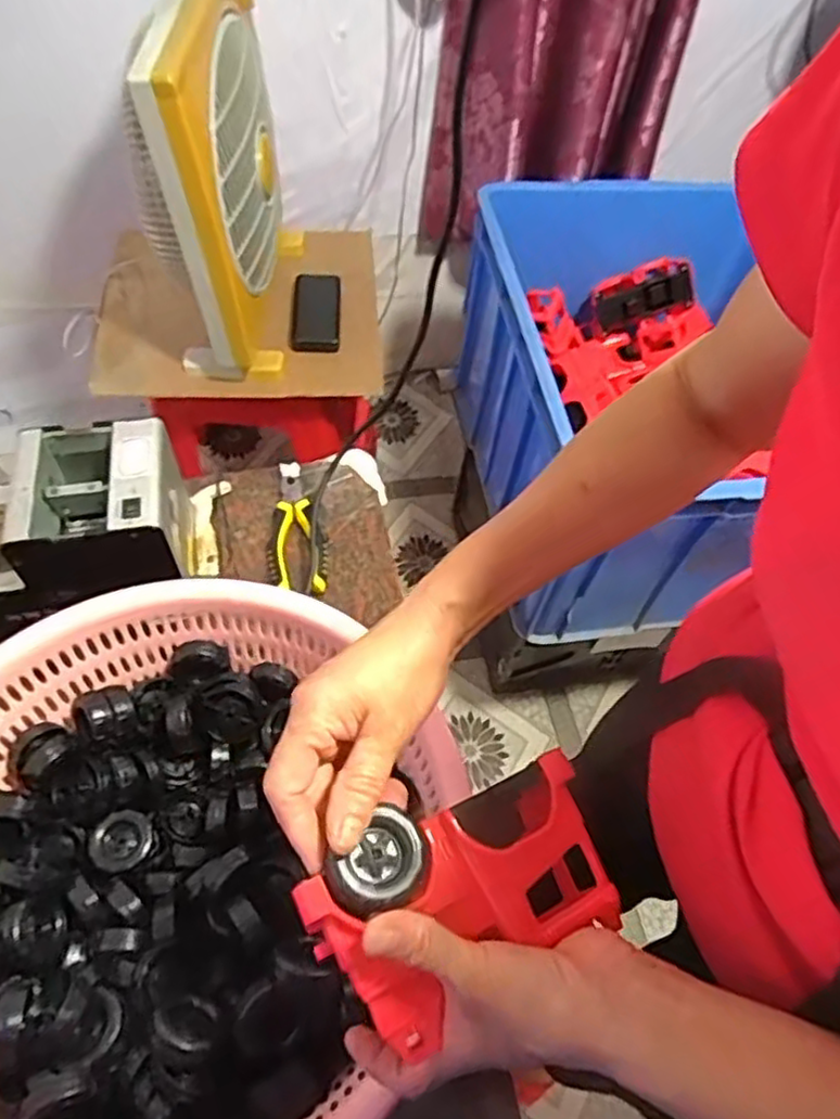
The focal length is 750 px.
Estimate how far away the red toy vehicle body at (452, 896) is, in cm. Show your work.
Opposite edges: (315, 947), (573, 772)
Actual size ≈ 15.3 cm
Size in pixels = √((573 - 315)² + (947 - 772)²) = 312 px
Distance = focal length × actual size / size in pixels = 750 × 15.3 / 312 = 36.8 cm
